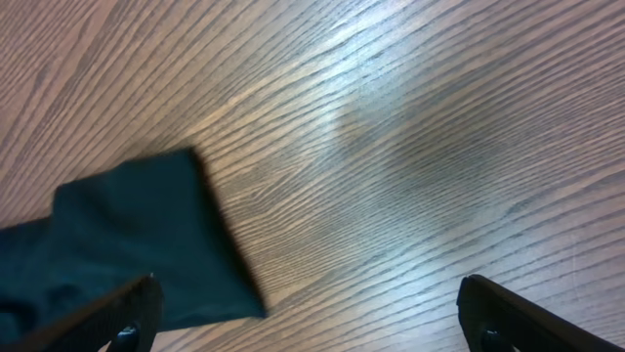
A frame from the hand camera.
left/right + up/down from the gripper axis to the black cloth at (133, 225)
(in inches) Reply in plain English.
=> In the gripper's own frame, pointing the fingers straight at the black cloth at (133, 225) calls for a shift of 6.7 in to the left and 3.8 in down.
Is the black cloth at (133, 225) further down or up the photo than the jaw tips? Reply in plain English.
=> In the photo, the black cloth at (133, 225) appears further up.
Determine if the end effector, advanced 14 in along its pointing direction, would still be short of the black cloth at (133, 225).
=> No.
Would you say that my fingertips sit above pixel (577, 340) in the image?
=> Yes.
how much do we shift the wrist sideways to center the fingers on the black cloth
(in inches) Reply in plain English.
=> Measured left/right from the fingertips, the black cloth sits 6.7 in to the left.
